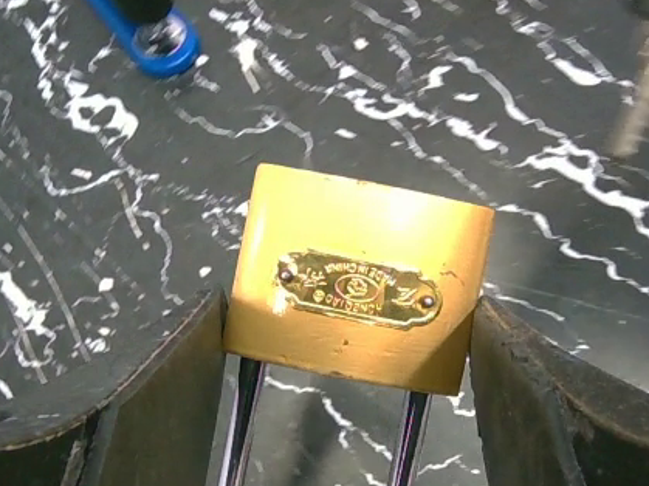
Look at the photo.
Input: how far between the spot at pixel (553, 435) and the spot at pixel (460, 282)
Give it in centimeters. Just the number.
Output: 5.7
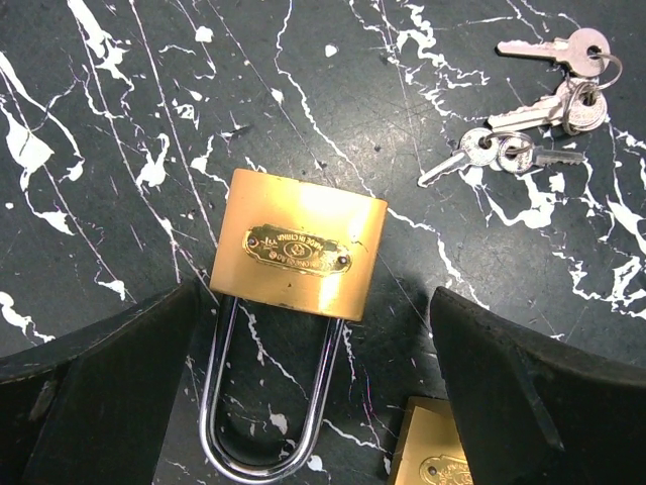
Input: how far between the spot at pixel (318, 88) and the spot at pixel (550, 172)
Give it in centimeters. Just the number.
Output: 9.8
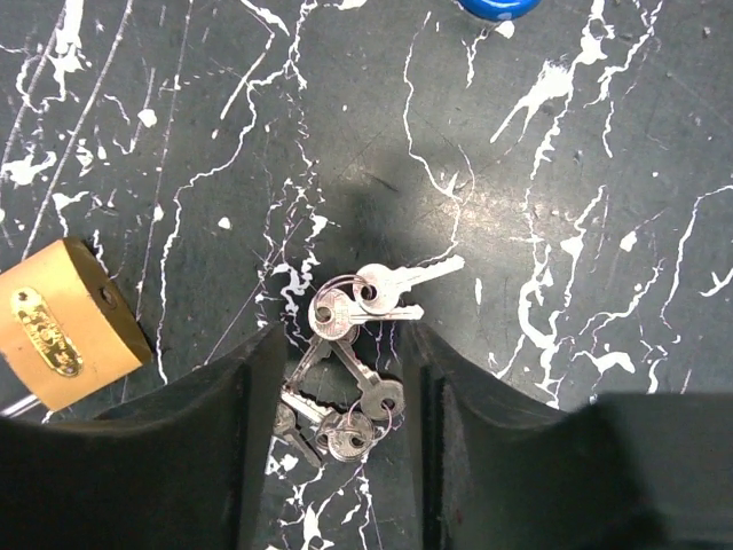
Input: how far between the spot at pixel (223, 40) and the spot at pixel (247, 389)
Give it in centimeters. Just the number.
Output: 13.2
